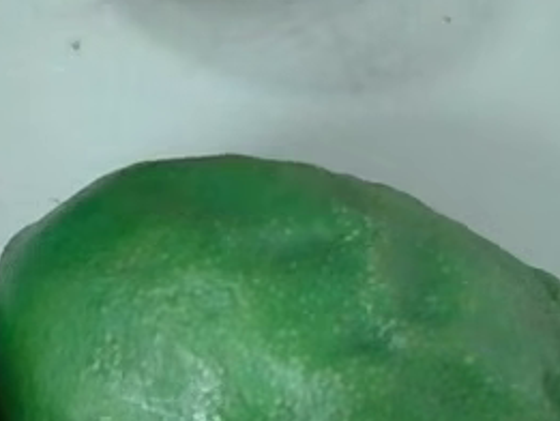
Distance of the point at x=232, y=301 from the lens?
[A] 11.3 inches
[B] 4.4 inches
[C] 7.0 inches
[D] 2.7 inches
D
how far the point at x=127, y=327 from the point at x=524, y=415
[A] 0.5 inches
[B] 1.3 inches
[C] 0.8 inches
[D] 0.3 inches
B
What's the range from the camera to the point at x=533, y=316?
[A] 4.9 inches
[B] 1.8 inches
[C] 2.9 inches
[D] 1.1 inches
C
